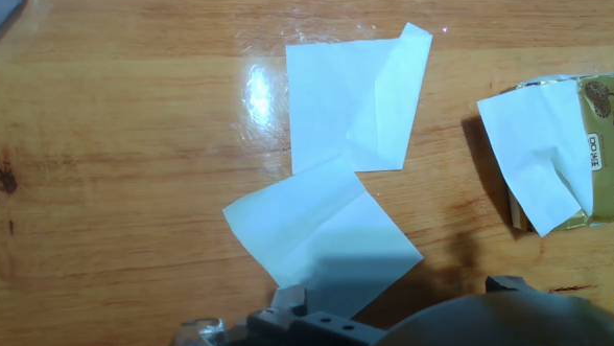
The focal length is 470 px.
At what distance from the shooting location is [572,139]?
0.357m

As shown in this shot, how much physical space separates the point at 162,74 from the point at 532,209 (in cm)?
33.1

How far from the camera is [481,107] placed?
0.368 metres

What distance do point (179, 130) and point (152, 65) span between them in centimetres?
6.2

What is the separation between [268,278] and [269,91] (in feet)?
0.555

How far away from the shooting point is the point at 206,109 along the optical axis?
0.427 meters

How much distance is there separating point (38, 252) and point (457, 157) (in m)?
0.389

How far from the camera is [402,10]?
423 millimetres

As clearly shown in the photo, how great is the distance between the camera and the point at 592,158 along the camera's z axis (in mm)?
359

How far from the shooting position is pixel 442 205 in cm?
42.5

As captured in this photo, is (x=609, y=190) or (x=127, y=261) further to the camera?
(x=127, y=261)

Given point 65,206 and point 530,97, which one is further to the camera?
point 65,206

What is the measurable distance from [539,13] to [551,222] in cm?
18.9

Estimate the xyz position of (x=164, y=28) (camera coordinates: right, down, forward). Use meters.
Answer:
(-0.127, -0.129, 0.427)

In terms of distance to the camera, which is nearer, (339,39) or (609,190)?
(609,190)

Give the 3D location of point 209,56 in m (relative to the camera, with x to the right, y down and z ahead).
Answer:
(-0.087, -0.104, 0.427)

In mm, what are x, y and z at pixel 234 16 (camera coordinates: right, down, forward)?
(-65, -140, 426)

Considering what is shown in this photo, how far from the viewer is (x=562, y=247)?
424 mm

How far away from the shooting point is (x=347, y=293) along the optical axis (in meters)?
0.427

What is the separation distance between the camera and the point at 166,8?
426mm

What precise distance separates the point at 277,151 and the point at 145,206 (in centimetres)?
12.9
